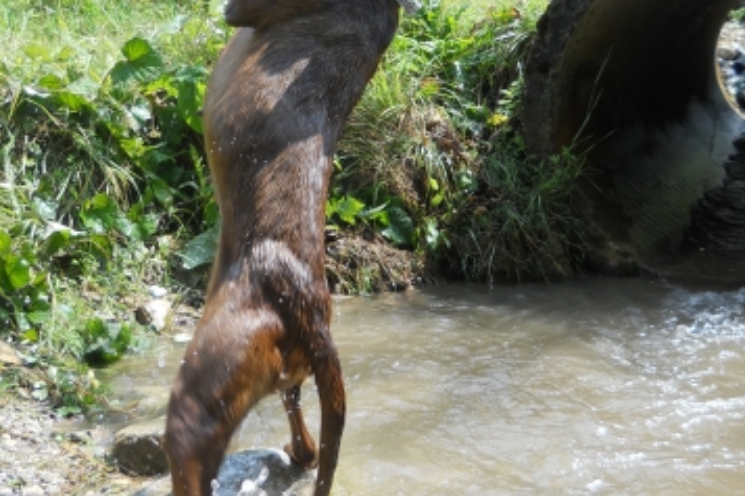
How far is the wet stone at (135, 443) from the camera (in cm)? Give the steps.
Edges: (109, 454), (166, 454)
Actual span ~ 19.7 cm
Span in the image = 166 - 109 = 57 px
Focal length ~ 1170 px
Depth = focal length * actual span / span in the image = 1170 * 19.7 / 57 = 404.4 cm
